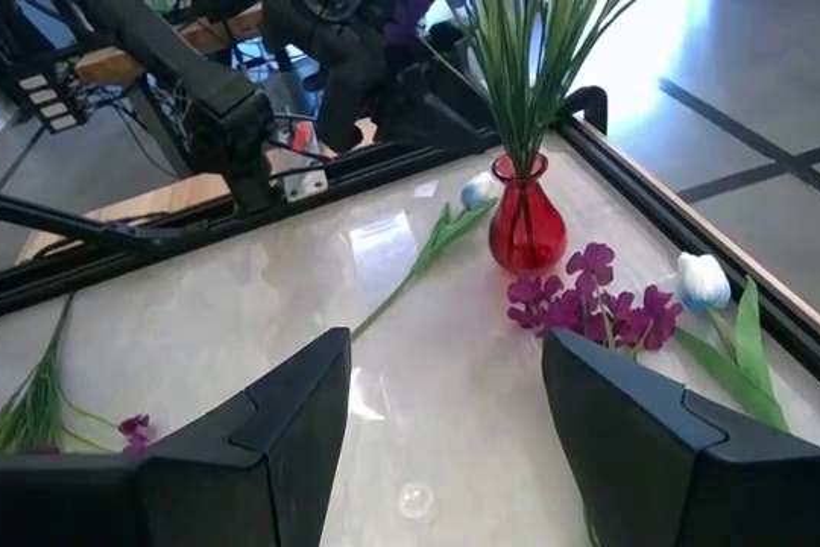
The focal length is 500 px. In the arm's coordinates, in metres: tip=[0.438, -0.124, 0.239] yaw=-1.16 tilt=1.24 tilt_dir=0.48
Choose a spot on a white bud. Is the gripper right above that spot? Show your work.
White bud: at (703, 281)
Where the gripper would land: below the image
Error right in the image ≈ 0.165 m
Error up in the image ≈ 0.196 m
Image right, in the arm's axes = (cos(yaw), sin(yaw)) = (cos(-1.16), sin(-1.16)) = (0.399, -0.917)
Image up, in the arm's axes = (-sin(yaw), cos(yaw)) = (0.917, 0.399)
Move = error right × image right + error up × image up = 0.165 × (0.399, -0.917) + 0.196 × (0.917, 0.399) = (0.246, -0.073) m
New position = tip + move = (0.438, -0.124) + (0.246, -0.073) = (0.684, -0.197) m
Length of the move = √(0.246² + (-0.073)²) = 0.257 m
Lined up (within 0.02 m)? 0.257 ≥ 0.02, so no
